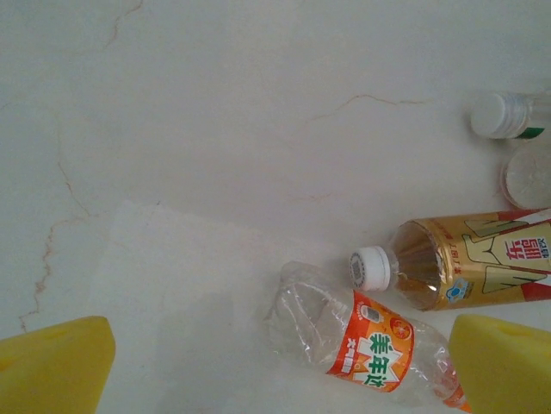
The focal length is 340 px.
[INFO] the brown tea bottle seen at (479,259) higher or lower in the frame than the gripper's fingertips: Higher.
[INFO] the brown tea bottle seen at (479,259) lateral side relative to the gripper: Right.
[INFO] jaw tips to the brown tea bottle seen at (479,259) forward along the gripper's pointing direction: 11.0 cm.
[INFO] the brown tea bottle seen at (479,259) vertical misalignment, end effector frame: Down by 5.1 cm.
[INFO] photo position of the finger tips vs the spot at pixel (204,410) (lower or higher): Higher.
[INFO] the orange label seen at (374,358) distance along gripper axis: 6.8 cm.
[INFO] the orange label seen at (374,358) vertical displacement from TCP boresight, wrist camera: Down by 9.0 cm.
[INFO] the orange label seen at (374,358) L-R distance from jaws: Right by 5.4 cm.
